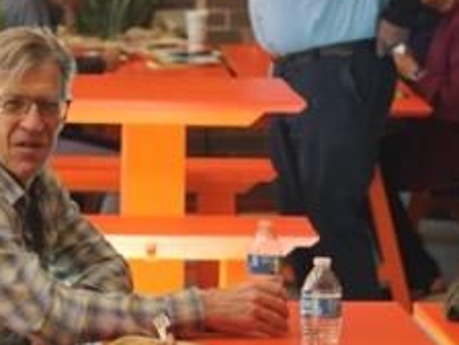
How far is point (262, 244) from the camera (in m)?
4.250
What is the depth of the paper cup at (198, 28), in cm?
939.8
